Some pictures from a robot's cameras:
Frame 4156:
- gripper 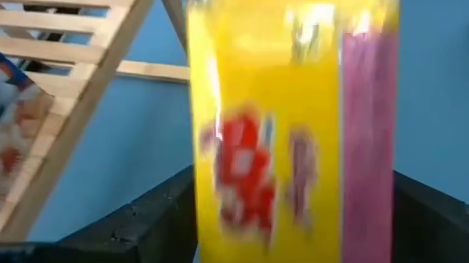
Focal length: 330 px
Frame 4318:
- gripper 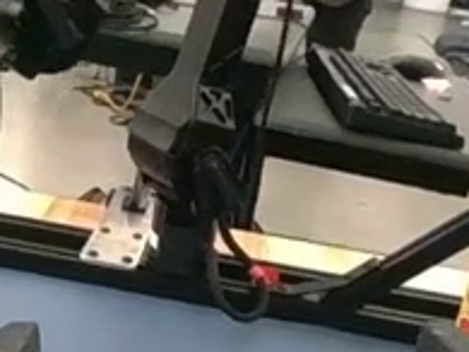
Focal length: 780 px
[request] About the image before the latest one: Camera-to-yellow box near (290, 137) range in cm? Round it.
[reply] 7 cm.
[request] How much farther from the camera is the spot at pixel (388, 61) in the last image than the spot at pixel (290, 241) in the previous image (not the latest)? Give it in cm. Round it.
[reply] 134 cm.
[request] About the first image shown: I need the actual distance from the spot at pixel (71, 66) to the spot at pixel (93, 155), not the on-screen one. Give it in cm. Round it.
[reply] 17 cm.
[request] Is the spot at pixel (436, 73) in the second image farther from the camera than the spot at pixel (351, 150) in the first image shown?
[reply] Yep.
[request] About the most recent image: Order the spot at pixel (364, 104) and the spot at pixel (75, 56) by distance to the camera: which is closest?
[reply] The spot at pixel (75, 56).
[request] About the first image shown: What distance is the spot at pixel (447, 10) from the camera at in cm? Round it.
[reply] 40 cm.
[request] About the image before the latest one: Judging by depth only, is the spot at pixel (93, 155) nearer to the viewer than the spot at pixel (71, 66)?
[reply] Nope.
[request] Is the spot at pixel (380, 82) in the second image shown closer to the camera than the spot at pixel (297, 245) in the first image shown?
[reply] Nope.
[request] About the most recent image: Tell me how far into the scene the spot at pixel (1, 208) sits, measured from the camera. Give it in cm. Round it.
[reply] 74 cm.
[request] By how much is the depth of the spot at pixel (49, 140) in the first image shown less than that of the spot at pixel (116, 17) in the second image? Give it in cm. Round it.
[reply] 89 cm.
